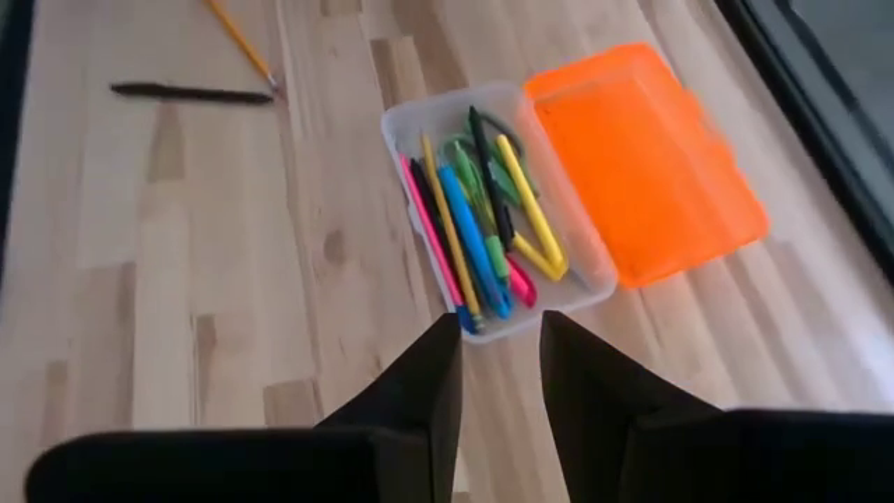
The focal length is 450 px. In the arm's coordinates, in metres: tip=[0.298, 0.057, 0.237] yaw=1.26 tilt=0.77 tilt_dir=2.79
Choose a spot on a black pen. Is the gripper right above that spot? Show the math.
Black pen: pixel (500, 211)
Going straight down, the gripper lands at: (457, 411)
Error right in the image ≈ 0.034 m
Error up in the image ≈ 0.156 m
Image right, in the arm's axes = (cos(yaw), sin(yaw)) = (cos(1.26), sin(1.26)) = (0.306, 0.952)
Image up, in the arm's axes = (-sin(yaw), cos(yaw)) = (-0.952, 0.306)
Move = error right * image right + error up * image up = 0.034 * (0.306, 0.952) + 0.156 * (-0.952, 0.306) = (-0.138, 0.080) m
Target = tip + move = (0.298, 0.057) + (-0.138, 0.080) = (0.160, 0.137) m
Distance to move = sqrt((-0.138)^2 + 0.080^2) = 0.160 m
Lined up (within 0.02 m)? 0.160 >= 0.02, so no
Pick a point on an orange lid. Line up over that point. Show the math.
Orange lid: pixel (672, 207)
Going straight down, the gripper lands at: (457, 411)
Error right in the image ≈ 0.191 m
Error up in the image ≈ 0.174 m
Image right, in the arm's axes = (cos(yaw), sin(yaw)) = (cos(1.26), sin(1.26)) = (0.306, 0.952)
Image up, in the arm's axes = (-sin(yaw), cos(yaw)) = (-0.952, 0.306)
Move = error right * image right + error up * image up = 0.191 * (0.306, 0.952) + 0.174 * (-0.952, 0.306) = (-0.107, 0.235) m
Target = tip + move = (0.298, 0.057) + (-0.107, 0.235) = (0.191, 0.292) m
Distance to move = sqrt((-0.107)^2 + 0.235^2) = 0.258 m
Lined up before the move (within 0.02 m)? 0.258 >= 0.02, so no
